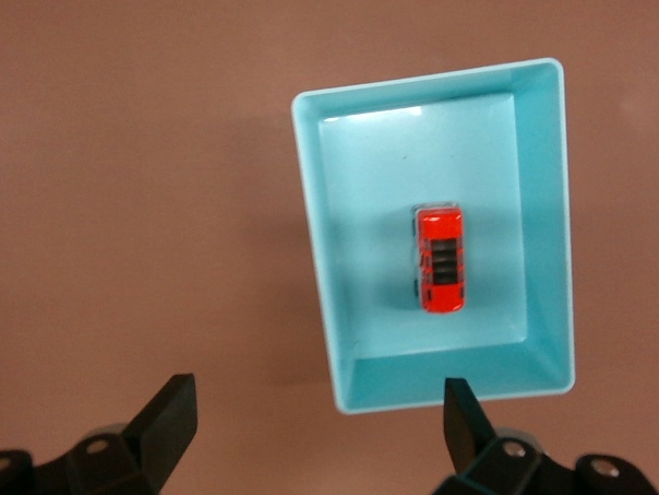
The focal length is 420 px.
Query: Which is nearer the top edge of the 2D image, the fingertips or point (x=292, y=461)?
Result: the fingertips
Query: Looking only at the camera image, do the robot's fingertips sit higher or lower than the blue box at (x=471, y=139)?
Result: lower
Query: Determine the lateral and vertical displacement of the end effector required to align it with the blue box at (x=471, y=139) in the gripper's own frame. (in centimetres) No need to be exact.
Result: 15 centimeters right; 13 centimeters up
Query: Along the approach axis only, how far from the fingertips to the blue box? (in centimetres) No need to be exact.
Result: 33 centimeters
